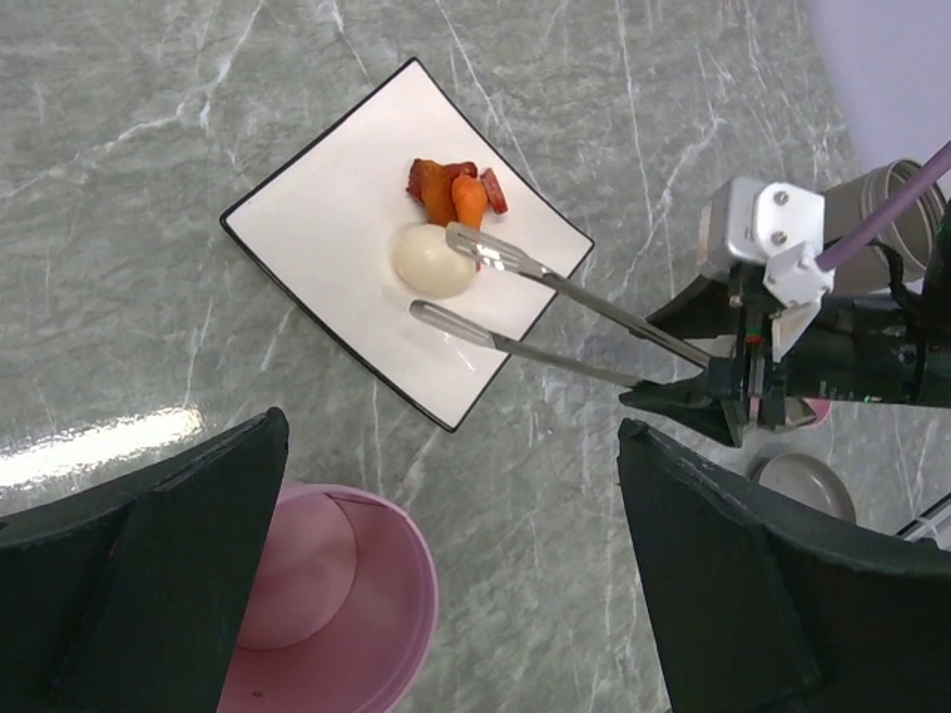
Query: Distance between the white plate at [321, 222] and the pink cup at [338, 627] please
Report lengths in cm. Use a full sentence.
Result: The pink cup at [338, 627] lies at a distance from the white plate at [321, 222] of about 27.1 centimetres.
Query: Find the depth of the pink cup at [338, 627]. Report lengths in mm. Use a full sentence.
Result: Along the camera's viewing axis, the pink cup at [338, 627] is 357 millimetres out.
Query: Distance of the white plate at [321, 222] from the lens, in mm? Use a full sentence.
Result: From where the picture was taken, the white plate at [321, 222] is about 415 millimetres away.
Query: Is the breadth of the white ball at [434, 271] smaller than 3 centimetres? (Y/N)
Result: N
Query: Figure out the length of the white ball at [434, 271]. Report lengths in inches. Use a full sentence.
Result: Based on the photo, the length of the white ball at [434, 271] is estimated at 2.4 inches.
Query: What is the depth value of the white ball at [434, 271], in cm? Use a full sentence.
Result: From the viewpoint of this photo, the white ball at [434, 271] is 42.1 centimetres away.
